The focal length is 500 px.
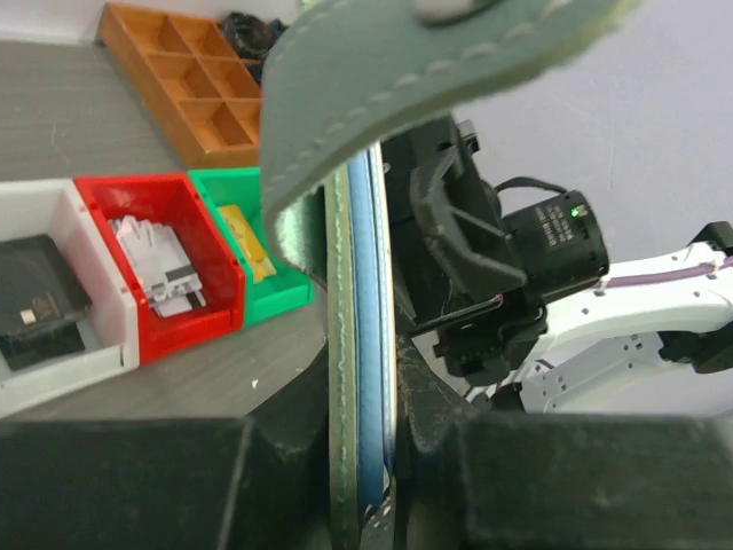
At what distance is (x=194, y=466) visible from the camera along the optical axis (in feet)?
0.107

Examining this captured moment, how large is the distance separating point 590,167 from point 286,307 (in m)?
0.547

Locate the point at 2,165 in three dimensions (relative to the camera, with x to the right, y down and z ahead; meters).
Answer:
(-0.373, -0.112, 0.512)

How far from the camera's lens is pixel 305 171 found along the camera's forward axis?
0.063 m

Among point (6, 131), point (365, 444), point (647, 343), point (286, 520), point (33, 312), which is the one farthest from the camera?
point (6, 131)

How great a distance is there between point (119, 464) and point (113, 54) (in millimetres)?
808

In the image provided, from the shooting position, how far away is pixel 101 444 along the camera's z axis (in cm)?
3.4

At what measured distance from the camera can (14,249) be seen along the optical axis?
0.445 metres

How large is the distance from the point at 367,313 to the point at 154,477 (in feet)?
0.159

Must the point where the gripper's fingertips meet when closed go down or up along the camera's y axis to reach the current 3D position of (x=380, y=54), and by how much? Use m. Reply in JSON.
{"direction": "up", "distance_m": 0.045}

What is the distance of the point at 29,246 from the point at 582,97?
0.773m

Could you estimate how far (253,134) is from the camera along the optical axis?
30.39 inches

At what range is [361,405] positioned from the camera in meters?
0.076

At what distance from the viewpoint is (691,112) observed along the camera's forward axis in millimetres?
710

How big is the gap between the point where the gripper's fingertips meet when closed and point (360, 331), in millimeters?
73

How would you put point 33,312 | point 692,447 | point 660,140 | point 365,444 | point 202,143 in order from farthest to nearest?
1. point 660,140
2. point 202,143
3. point 33,312
4. point 365,444
5. point 692,447

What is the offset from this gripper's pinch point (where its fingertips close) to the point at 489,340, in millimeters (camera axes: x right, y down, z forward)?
(83, 26, 186)

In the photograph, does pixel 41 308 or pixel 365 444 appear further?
pixel 41 308

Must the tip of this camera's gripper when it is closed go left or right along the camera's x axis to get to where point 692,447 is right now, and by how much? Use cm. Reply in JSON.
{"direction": "right", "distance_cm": 2.1}

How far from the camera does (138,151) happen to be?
2.072ft

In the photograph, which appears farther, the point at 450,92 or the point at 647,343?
the point at 647,343

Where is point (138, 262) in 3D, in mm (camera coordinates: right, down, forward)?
(-236, -12, 514)

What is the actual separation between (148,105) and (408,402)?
0.717 meters

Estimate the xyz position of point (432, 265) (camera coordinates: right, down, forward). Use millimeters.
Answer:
(30, -4, 222)

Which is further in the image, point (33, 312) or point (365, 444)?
point (33, 312)

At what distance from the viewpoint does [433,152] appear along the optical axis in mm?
218

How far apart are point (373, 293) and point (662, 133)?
0.823m
